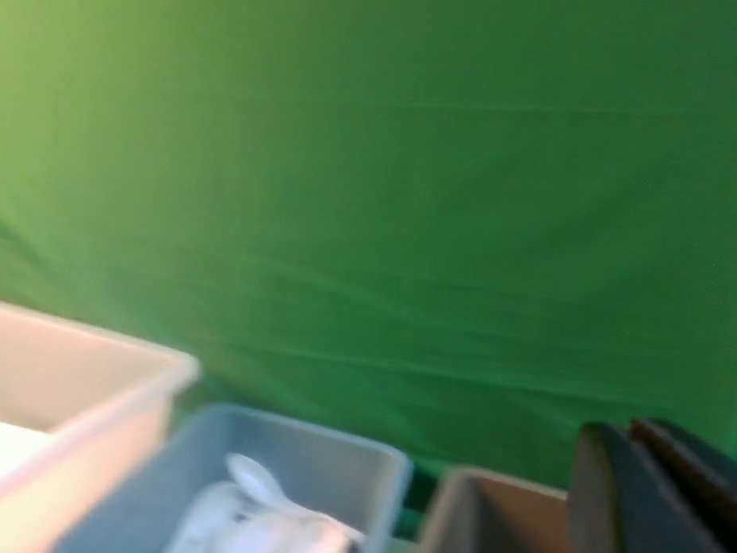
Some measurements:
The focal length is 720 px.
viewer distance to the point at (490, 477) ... 26.7 inches.
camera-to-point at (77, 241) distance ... 31.1 inches.
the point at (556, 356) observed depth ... 25.5 inches.
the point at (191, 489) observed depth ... 26.7 inches.
